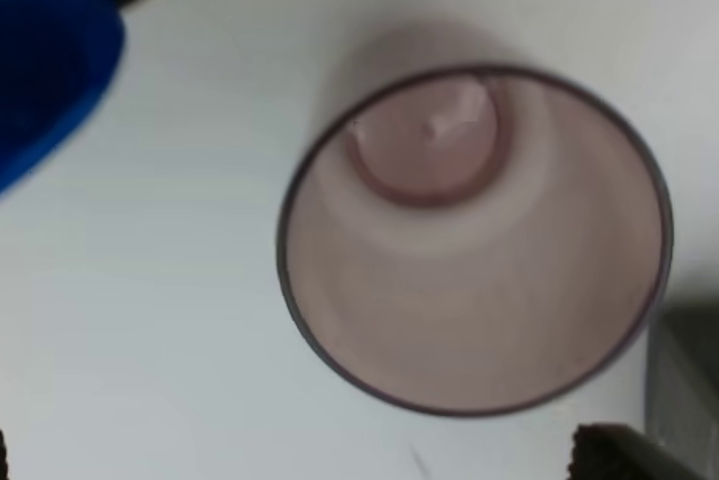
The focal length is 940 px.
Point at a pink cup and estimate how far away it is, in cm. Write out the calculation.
Location: (472, 237)
Endpoints: (277, 240), (671, 240)
Span in pixels = 671 - 277 = 394 px
True span ≈ 10.9 cm
Depth = focal length · true span / span in pixels = 940 · 10.9 / 394 = 26.0 cm
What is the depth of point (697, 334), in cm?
26.3
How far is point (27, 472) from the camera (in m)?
0.31
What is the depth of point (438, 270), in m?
0.27
